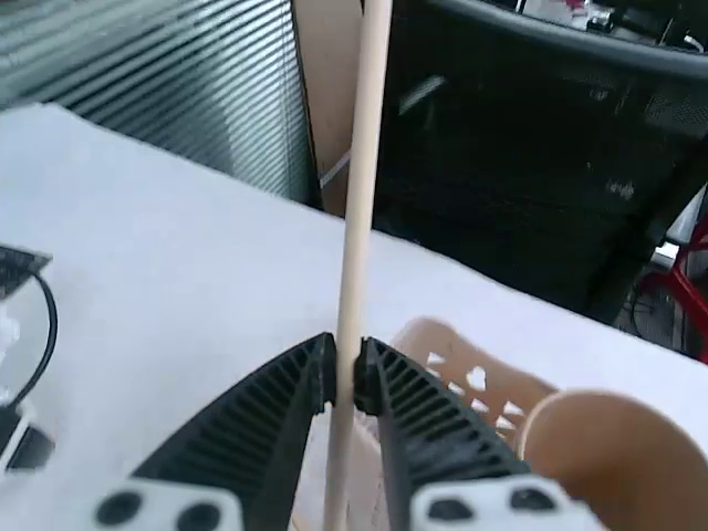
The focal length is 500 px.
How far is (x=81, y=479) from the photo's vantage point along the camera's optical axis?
344 mm

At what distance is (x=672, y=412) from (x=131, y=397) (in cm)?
42.9

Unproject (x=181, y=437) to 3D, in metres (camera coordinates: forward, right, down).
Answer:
(0.091, -0.033, 0.031)

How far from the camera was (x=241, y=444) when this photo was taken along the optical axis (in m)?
0.091

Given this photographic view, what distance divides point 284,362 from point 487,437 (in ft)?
0.164

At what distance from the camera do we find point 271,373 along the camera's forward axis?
11.4cm

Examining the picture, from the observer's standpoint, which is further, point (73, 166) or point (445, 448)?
point (73, 166)

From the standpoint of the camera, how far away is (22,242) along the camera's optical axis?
0.475 m

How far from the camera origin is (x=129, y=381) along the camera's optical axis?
393 mm

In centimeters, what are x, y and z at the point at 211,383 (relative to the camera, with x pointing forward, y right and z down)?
(39.8, -12.1, 9.4)

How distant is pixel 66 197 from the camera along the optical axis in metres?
0.518

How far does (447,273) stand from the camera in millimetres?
483

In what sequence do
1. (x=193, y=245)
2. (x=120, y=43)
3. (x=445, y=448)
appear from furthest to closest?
1. (x=120, y=43)
2. (x=193, y=245)
3. (x=445, y=448)

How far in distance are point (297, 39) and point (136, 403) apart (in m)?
0.971

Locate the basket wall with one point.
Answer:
(465, 377)

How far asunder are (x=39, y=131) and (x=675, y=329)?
1457mm

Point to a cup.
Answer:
[597, 444]

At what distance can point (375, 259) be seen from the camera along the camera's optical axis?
0.491 meters

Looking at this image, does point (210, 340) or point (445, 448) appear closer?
point (445, 448)
